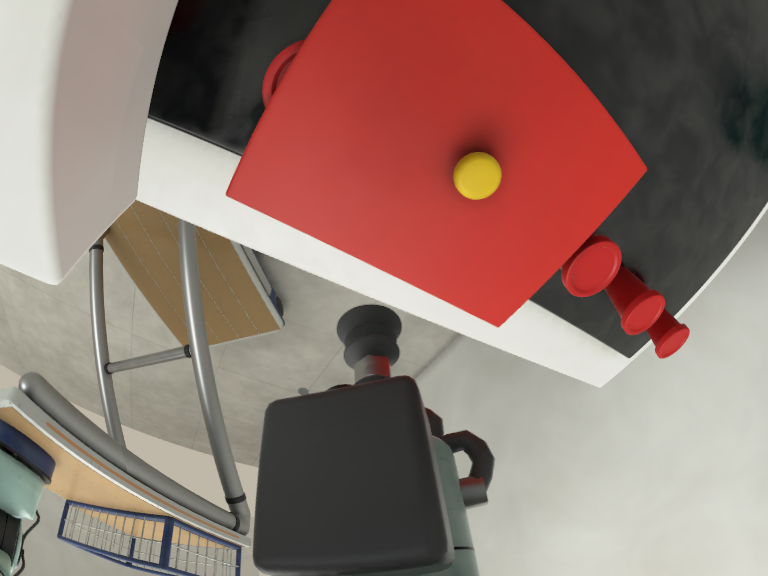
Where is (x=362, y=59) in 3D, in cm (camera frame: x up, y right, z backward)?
(10.9, -1.0, -14.5)

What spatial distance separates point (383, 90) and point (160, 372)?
6.728 ft

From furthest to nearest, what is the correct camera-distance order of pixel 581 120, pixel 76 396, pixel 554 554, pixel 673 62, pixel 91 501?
pixel 76 396 > pixel 554 554 > pixel 91 501 > pixel 673 62 > pixel 581 120

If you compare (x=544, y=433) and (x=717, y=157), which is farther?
(x=544, y=433)

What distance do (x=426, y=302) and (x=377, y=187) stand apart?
8.06 inches

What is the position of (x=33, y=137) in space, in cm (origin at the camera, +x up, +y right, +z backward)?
(5.1, -11.8, -7.0)

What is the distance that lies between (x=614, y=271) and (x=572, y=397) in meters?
0.944

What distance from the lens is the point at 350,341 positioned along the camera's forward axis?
4.91 inches

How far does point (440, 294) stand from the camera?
0.243 metres

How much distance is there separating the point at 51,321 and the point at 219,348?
109.8cm

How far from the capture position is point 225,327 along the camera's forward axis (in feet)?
4.328

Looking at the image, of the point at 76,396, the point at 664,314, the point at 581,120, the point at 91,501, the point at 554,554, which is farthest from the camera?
the point at 76,396

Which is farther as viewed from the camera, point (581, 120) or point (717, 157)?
point (717, 157)

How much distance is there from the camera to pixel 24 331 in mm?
1394

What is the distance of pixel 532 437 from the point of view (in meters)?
1.084

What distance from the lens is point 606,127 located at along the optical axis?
172 millimetres

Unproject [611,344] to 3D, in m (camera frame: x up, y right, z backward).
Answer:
(-0.080, 0.324, -0.430)

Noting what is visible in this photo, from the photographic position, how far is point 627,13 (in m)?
0.174

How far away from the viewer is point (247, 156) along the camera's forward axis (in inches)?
6.68

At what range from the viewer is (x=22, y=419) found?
0.288m

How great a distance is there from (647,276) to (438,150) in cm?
34.8

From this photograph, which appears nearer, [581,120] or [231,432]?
[581,120]

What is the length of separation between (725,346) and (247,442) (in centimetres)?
261.2
